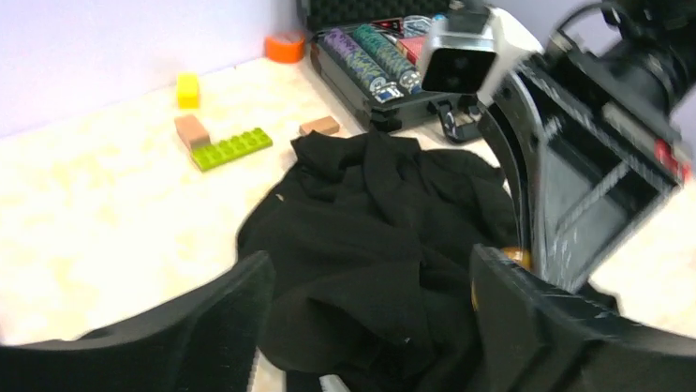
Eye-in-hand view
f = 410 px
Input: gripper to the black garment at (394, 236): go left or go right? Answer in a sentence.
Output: Relative to my fingers, the black garment is on my right.
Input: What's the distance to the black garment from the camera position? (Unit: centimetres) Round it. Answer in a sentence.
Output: From the lens, the black garment is about 31 centimetres away.
